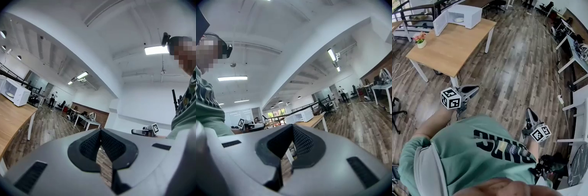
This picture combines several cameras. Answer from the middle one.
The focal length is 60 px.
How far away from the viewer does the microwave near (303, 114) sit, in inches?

Approx. 51.8 in

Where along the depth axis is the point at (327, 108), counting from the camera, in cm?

Approx. 331.8 cm

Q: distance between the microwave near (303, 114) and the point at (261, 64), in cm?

Approx. 300.3 cm

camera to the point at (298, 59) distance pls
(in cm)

Approx. 146.0 cm

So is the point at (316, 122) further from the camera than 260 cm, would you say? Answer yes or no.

No

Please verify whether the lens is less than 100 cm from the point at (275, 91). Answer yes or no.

No

